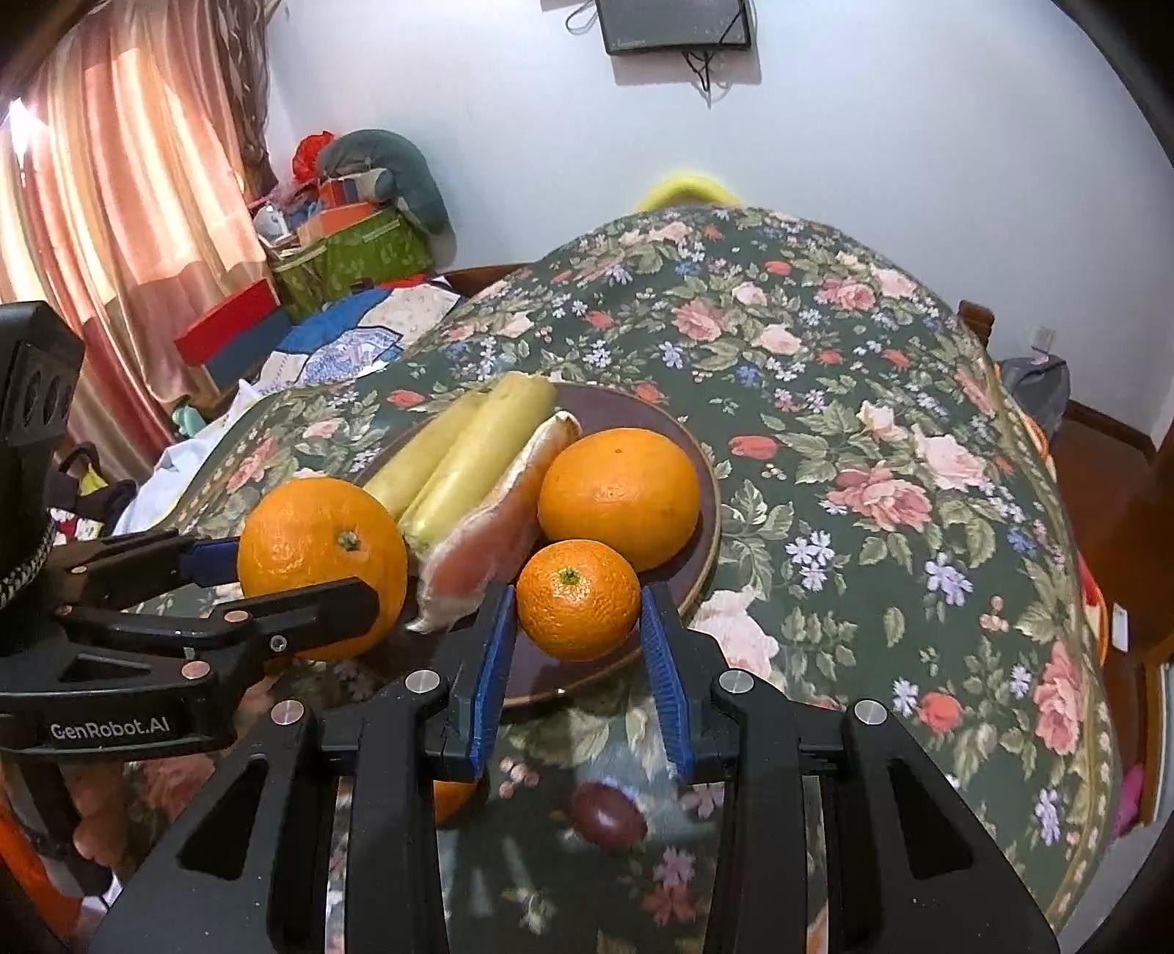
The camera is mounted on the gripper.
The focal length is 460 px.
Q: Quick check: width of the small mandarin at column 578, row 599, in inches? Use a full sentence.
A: Measured across, the small mandarin at column 578, row 599 comes to 1.2 in.
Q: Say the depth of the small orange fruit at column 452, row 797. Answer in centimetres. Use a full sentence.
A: The distance between the lens and the small orange fruit at column 452, row 797 is 11.2 cm.
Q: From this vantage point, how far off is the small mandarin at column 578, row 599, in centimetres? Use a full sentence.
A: Relative to the camera, the small mandarin at column 578, row 599 sits at a depth of 10.7 cm.
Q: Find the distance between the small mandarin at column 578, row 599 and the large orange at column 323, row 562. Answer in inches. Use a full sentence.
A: Going straight from the small mandarin at column 578, row 599 to the large orange at column 323, row 562 covers 3.2 in.
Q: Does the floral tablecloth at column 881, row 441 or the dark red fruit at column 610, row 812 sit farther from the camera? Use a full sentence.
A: Of the floral tablecloth at column 881, row 441 and the dark red fruit at column 610, row 812, the one farther from the camera is the floral tablecloth.
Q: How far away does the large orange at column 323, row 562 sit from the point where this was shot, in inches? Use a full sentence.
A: The camera is separated from the large orange at column 323, row 562 by 5.0 in.
